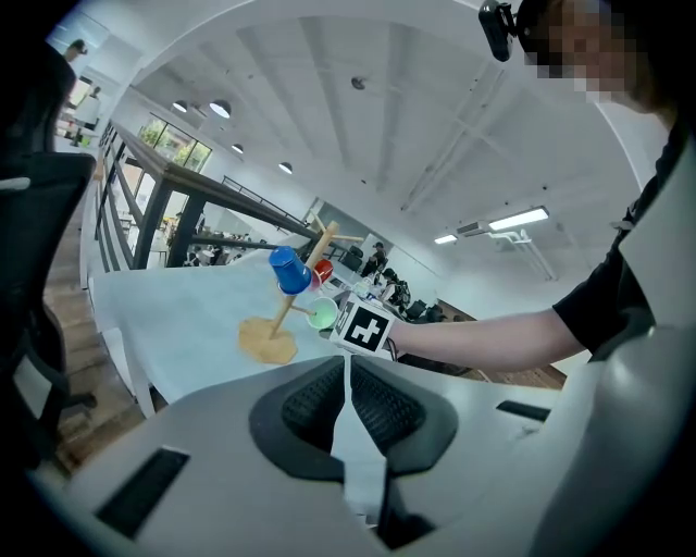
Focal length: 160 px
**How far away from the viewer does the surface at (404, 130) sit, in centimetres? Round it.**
246 cm from the camera.

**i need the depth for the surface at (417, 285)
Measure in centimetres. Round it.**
Roughly 585 cm.

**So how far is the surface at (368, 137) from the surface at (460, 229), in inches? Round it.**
My estimate is 122 in.

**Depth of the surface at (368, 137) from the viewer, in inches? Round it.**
Looks like 128 in.

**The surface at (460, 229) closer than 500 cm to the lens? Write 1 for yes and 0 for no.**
1

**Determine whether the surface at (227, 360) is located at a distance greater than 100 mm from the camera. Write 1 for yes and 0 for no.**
1

